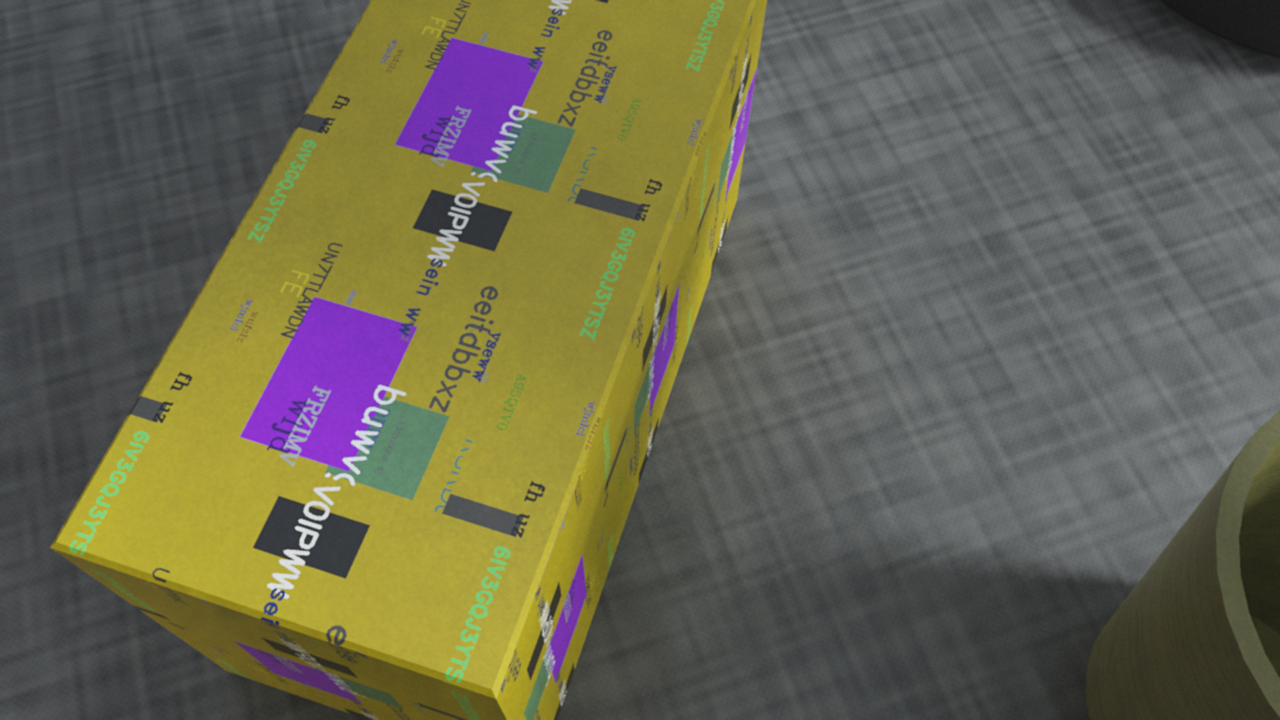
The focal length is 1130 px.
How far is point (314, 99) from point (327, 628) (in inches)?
3.40

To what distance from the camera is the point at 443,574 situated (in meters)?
0.146

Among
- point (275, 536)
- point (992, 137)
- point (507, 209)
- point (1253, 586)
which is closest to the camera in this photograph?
point (275, 536)

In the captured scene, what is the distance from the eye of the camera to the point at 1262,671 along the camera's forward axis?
143 mm

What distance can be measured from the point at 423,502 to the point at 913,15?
205 mm

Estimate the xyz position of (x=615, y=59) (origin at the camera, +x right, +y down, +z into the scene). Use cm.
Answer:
(-0.4, -5.0, 18.7)

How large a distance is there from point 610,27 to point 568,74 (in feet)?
0.040

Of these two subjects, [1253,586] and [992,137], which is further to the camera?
[992,137]

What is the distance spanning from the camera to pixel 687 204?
0.183 m

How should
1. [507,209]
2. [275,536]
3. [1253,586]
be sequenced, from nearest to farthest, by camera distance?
[275,536], [507,209], [1253,586]

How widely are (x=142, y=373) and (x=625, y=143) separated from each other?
0.128 metres

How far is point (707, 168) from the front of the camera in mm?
195

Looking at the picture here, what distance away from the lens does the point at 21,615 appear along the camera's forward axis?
21.9 cm

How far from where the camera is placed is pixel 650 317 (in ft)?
0.584

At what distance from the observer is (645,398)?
0.202m

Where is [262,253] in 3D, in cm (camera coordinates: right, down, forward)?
(-5.6, -1.6, 16.9)

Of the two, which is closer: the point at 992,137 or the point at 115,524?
the point at 115,524

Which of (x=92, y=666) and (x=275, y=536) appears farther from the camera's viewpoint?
(x=92, y=666)

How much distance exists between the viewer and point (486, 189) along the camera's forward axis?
0.572 ft

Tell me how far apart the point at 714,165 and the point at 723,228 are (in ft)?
0.167

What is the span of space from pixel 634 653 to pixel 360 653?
0.277 feet

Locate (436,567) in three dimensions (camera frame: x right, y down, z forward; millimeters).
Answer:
(-26, 27, 147)

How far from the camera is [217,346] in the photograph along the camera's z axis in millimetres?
161
